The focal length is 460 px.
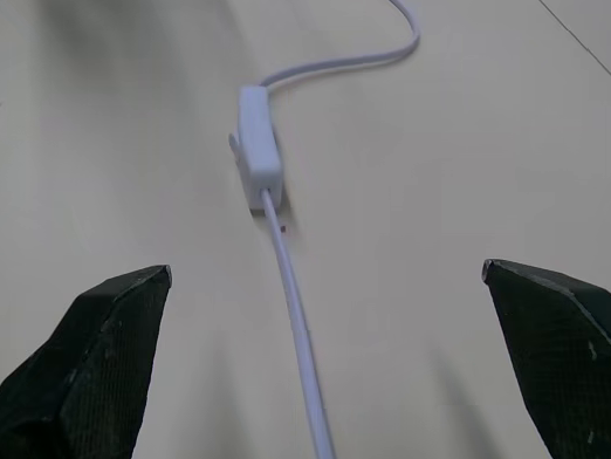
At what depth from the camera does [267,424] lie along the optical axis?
156 mm

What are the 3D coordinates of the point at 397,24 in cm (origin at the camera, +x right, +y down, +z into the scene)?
(6.0, -13.6, 30.9)

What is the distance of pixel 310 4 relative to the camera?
0.31 m

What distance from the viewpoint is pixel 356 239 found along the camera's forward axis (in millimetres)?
208

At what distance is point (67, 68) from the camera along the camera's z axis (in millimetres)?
242

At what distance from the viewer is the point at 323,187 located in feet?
0.73

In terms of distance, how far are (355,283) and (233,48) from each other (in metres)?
0.16

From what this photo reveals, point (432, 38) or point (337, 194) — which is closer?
point (337, 194)

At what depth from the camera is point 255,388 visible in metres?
0.16

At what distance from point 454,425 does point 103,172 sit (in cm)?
18.0

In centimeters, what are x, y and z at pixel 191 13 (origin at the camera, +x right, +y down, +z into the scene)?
(-7.1, -13.4, 28.4)

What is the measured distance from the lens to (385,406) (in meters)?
0.17

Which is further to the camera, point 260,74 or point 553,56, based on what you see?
point 553,56

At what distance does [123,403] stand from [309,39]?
0.848 ft

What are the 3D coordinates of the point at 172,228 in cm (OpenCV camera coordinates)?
(-5.7, 0.0, 19.7)

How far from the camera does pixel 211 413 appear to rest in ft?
0.51

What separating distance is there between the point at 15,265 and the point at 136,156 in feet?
0.24

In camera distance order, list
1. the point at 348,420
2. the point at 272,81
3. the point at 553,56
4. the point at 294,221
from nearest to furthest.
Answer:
the point at 348,420, the point at 294,221, the point at 272,81, the point at 553,56

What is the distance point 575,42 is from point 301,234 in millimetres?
265

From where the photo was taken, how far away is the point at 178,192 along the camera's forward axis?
0.21 meters

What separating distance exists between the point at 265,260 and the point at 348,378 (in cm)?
5.8

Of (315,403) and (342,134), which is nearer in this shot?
(315,403)

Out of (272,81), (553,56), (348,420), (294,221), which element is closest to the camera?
(348,420)
